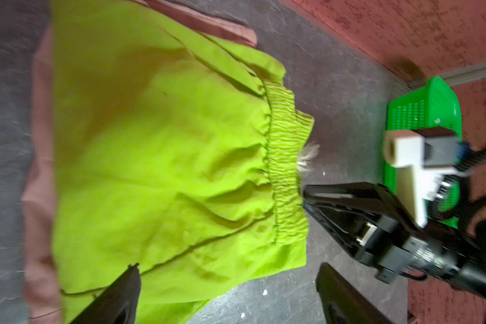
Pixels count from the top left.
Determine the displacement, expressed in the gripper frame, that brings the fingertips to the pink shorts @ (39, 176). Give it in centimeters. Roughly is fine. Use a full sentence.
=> The displacement from the fingertips to the pink shorts @ (39, 176) in the end-effector frame is 16 centimetres to the left, 0 centimetres up and 8 centimetres forward.
